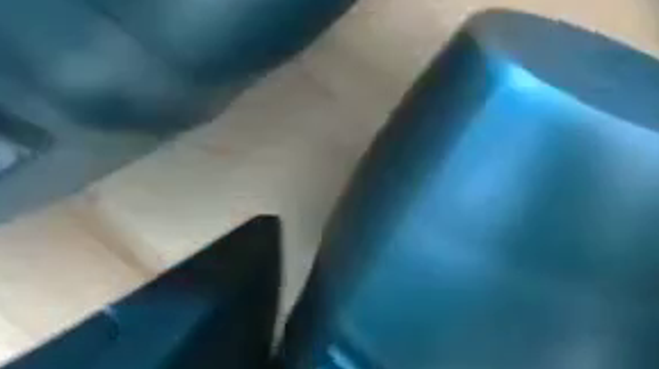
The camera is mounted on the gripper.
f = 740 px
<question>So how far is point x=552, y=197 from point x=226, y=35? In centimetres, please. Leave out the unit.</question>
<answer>3</answer>
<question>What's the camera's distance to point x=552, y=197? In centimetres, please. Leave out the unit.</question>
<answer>6</answer>
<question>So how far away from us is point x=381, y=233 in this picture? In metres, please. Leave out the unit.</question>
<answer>0.07</answer>
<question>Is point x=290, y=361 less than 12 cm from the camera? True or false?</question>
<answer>true</answer>
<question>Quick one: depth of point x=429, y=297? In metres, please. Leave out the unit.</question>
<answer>0.07</answer>
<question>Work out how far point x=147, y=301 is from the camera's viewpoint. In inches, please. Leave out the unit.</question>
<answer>3</answer>
